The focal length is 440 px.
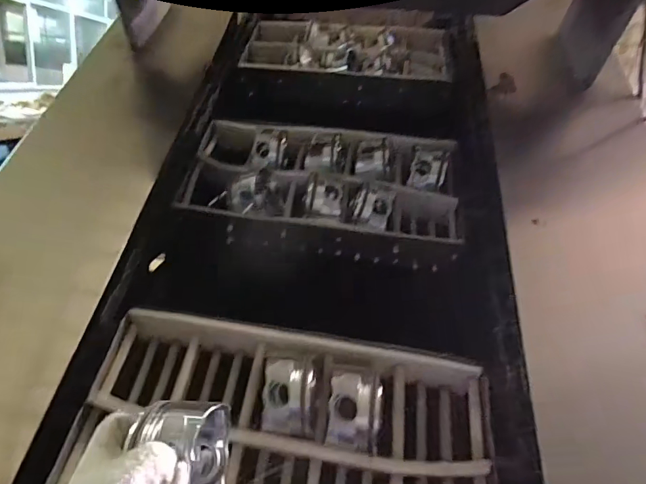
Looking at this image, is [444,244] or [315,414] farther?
[444,244]

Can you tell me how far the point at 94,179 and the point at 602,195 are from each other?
0.69m

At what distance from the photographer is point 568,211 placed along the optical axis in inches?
24.84

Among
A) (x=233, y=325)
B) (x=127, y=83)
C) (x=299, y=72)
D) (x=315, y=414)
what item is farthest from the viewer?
(x=299, y=72)

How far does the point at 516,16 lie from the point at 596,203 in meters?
0.33

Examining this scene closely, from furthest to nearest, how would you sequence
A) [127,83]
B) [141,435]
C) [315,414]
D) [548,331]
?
[127,83] > [548,331] > [315,414] > [141,435]

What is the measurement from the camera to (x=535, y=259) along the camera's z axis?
63.4cm

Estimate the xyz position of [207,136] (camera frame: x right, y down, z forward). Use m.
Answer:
(-0.200, -0.181, 0.740)

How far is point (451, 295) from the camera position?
25.62 inches

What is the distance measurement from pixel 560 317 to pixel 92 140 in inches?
26.57

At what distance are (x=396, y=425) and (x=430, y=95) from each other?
646 millimetres

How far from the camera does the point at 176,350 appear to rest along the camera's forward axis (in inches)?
21.69

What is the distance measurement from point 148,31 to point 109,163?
25.5 centimetres

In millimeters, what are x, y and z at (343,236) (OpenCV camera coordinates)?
(28, -8, 650)

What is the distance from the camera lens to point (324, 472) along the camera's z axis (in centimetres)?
46.8

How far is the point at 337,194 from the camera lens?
2.098ft

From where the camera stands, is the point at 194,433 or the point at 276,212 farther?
the point at 276,212

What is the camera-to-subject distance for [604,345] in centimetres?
54.6

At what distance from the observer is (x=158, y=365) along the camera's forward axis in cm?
54.0

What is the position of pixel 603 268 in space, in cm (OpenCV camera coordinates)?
(33.5, 3.2, 56.8)

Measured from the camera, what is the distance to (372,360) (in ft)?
1.71

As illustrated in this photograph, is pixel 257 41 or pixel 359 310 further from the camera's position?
pixel 257 41
